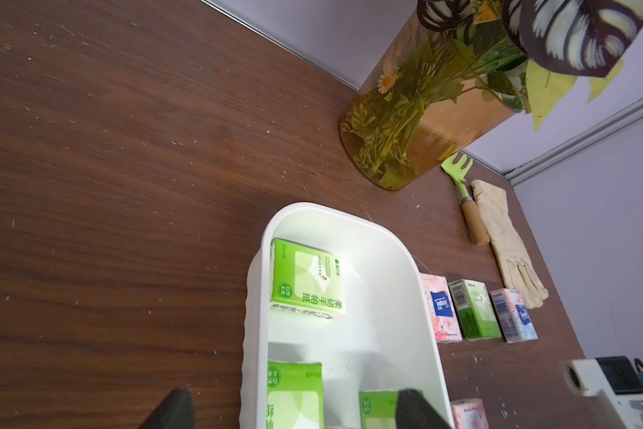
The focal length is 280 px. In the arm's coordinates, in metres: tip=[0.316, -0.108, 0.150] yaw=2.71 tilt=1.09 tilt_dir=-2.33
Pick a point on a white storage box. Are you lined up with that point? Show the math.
White storage box: at (376, 349)
Spot straight below the gripper: (201, 403)
Offset right in the picture ≈ 0.161 m
Offset up in the picture ≈ 0.045 m
Picture right, in the arm's axes = (cos(yaw), sin(yaw)) = (cos(2.71), sin(2.71)) = (-0.908, 0.418)
Picture up, in the arm's axes = (-sin(yaw), cos(yaw)) = (-0.418, -0.908)
Move = offset right × picture right + offset up × picture up = 0.161 × (-0.908, 0.418) + 0.045 × (-0.418, -0.908) = (-0.165, 0.026) m
Target = tip + move = (0.316, -0.108) + (-0.165, 0.026) = (0.151, -0.082) m
Length of the move = √((-0.165)² + 0.026²) = 0.167 m
Lined up (within 0.02 m)? 0.167 ≥ 0.02, so no
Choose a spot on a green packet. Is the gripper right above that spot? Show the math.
Green packet: at (294, 409)
Spot straight below the gripper: (201, 403)
Offset right in the picture ≈ 0.056 m
Offset up in the picture ≈ -0.004 m
Picture right, in the arm's axes = (cos(yaw), sin(yaw)) = (cos(2.71), sin(2.71)) = (-0.908, 0.418)
Picture up, in the arm's axes = (-sin(yaw), cos(yaw)) = (-0.418, -0.908)
Move = offset right × picture right + offset up × picture up = 0.056 × (-0.908, 0.418) + (-0.004) × (-0.418, -0.908) = (-0.049, 0.027) m
Target = tip + move = (0.316, -0.108) + (-0.049, 0.027) = (0.267, -0.081) m
Length of the move = √((-0.049)² + 0.027²) = 0.056 m
Lined up (within 0.02 m)? 0.056 ≥ 0.02, so no
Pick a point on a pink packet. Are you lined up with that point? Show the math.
Pink packet: at (437, 289)
Spot straight below the gripper: (201, 403)
Offset right in the picture ≈ 0.256 m
Offset up in the picture ≈ 0.116 m
Picture right, in the arm's axes = (cos(yaw), sin(yaw)) = (cos(2.71), sin(2.71)) = (-0.908, 0.418)
Picture up, in the arm's axes = (-sin(yaw), cos(yaw)) = (-0.418, -0.908)
Move = offset right × picture right + offset up × picture up = 0.256 × (-0.908, 0.418) + 0.116 × (-0.418, -0.908) = (-0.281, 0.002) m
Target = tip + move = (0.316, -0.108) + (-0.281, 0.002) = (0.035, -0.106) m
Length of the move = √((-0.281)² + 0.002²) = 0.281 m
Lined up (within 0.02 m)? 0.281 ≥ 0.02, so no
